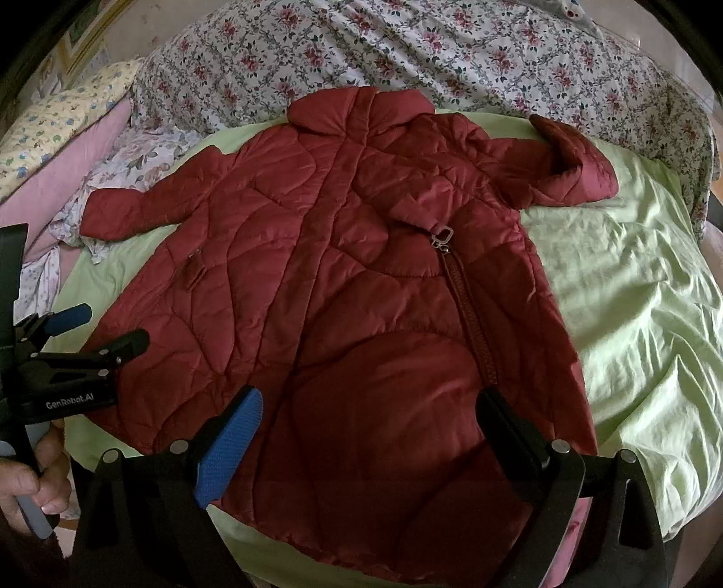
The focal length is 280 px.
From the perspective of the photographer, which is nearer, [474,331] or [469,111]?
[474,331]

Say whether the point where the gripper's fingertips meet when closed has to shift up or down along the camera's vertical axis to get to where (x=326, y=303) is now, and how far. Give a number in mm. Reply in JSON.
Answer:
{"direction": "up", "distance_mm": 41}

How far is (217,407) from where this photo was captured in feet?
0.643

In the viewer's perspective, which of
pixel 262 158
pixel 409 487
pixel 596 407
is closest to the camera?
pixel 409 487

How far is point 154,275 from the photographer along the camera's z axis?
283 mm

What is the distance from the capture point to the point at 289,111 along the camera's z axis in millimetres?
400

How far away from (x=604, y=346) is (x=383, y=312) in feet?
0.637

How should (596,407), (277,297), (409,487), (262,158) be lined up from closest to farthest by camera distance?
(409,487) < (596,407) < (277,297) < (262,158)

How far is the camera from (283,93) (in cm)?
44.8

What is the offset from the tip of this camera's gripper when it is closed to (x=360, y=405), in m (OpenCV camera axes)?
(-0.004, 0.019, 0.024)

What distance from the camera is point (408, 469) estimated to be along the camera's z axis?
0.120 m

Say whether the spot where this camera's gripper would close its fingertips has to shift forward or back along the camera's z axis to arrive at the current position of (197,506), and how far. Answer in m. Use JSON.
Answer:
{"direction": "back", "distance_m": 0.085}

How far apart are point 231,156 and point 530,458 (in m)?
0.543

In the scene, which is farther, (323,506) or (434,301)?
(434,301)

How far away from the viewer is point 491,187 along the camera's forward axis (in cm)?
28.5

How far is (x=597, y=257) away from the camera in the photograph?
238mm

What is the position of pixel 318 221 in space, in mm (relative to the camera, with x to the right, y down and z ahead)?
(-53, -98, 297)

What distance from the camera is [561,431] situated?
0.360ft

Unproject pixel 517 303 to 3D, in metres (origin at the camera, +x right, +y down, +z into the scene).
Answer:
(0.107, -0.004, 0.177)

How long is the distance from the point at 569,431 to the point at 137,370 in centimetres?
35.2

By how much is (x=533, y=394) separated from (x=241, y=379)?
21.8 cm

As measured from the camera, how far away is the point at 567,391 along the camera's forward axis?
4.63 inches

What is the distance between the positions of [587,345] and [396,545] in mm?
201

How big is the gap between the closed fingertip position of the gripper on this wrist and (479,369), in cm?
7.8

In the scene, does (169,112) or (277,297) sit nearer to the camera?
(277,297)

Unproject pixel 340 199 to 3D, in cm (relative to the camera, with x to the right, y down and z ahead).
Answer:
(-3.1, -13.3, 31.7)

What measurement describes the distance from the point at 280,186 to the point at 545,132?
43.7cm
